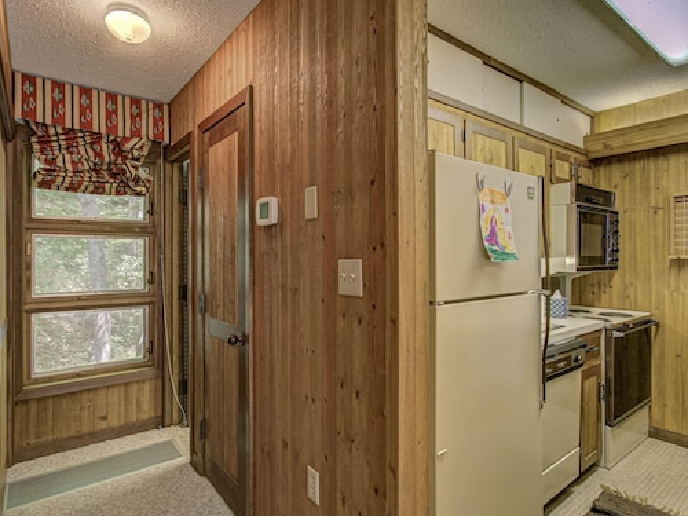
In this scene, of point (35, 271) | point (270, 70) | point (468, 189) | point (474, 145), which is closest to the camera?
point (468, 189)

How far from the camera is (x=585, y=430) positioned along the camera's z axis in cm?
254

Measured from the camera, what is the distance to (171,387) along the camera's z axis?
3.31 m

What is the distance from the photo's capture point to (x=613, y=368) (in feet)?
8.97

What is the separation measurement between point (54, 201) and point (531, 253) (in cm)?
319

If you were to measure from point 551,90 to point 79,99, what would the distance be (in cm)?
346

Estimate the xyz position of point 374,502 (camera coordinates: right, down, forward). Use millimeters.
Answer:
(97, 777, 1281)

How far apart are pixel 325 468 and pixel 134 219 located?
8.63ft

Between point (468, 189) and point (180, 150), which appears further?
point (180, 150)

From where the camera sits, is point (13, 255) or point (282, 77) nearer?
point (282, 77)

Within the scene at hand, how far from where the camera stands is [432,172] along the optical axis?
1.42 m

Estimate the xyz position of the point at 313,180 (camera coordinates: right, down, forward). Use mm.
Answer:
(-124, -303, 1593)

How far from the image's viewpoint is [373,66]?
1301mm

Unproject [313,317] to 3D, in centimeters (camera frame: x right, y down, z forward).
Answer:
(-12, 23, 159)

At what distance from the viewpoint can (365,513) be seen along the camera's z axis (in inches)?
51.8

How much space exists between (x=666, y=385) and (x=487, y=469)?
255cm

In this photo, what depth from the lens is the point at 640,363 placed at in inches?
121

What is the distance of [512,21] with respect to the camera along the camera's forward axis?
2198 mm

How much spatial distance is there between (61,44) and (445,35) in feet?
7.14

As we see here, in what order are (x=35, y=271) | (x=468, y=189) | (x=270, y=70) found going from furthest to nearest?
(x=35, y=271), (x=270, y=70), (x=468, y=189)

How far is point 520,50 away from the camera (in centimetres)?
248

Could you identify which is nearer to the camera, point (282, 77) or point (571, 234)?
point (282, 77)

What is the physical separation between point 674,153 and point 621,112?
567 millimetres
